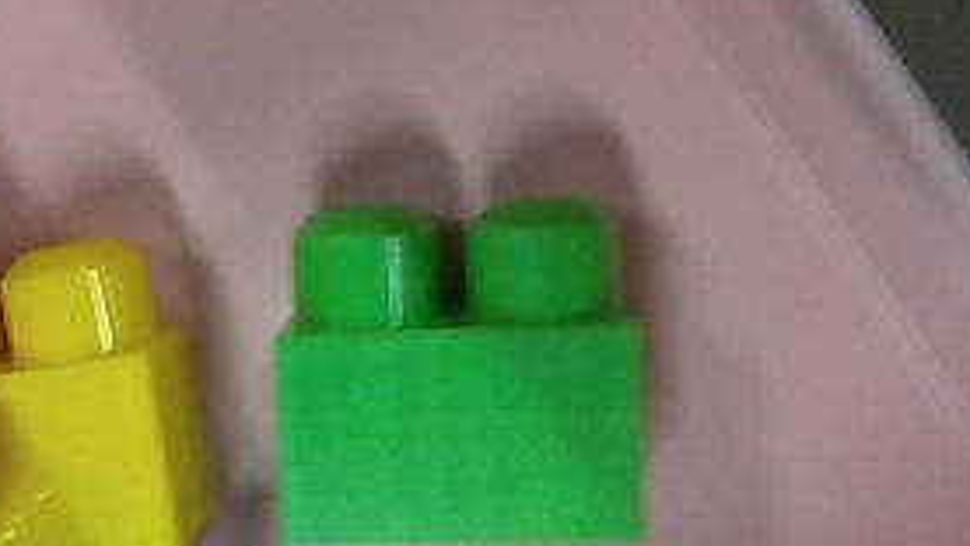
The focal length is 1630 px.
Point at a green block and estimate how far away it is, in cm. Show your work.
Position in the image: (442, 418)
Edges: (277, 375), (638, 370)
Apparent size = √((638 - 277)² + (375 - 370)²) = 361 px
Real size ≈ 6.1 cm
Distance = focal length · real size / apparent size = 1630 · 6.1 / 361 = 27.5 cm
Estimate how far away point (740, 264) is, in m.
0.302
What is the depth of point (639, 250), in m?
0.304
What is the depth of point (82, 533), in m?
0.291
